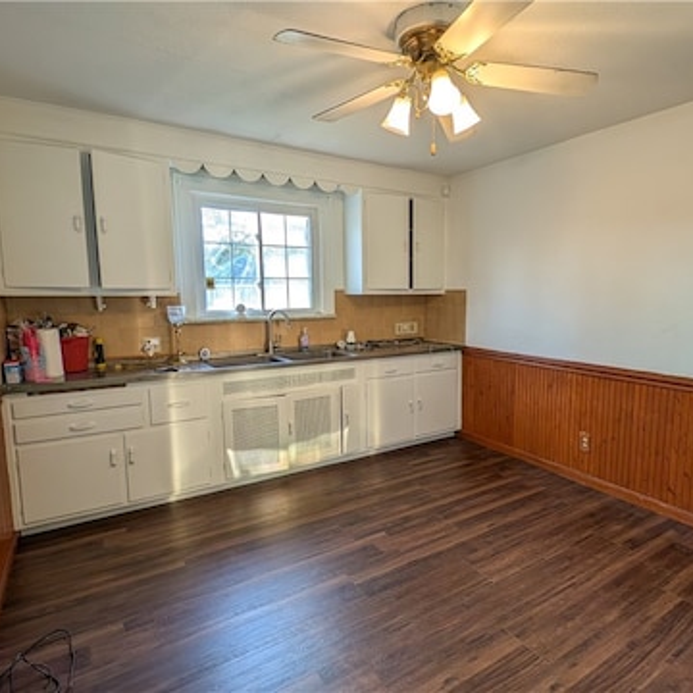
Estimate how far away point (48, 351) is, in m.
2.725
